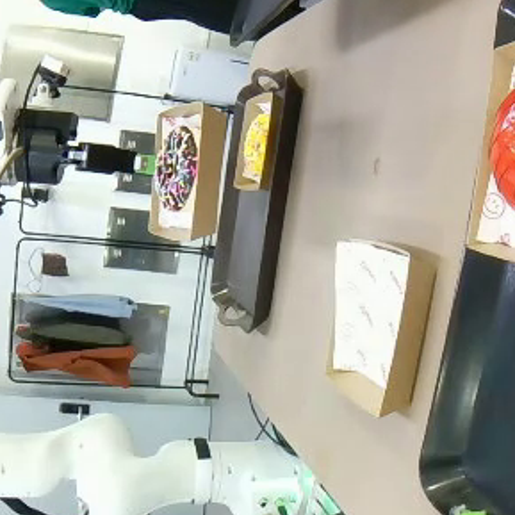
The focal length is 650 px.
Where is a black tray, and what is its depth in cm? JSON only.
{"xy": [245, 214], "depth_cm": 106.3}
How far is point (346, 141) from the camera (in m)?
0.70
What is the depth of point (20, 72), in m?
3.88
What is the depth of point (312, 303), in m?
0.77
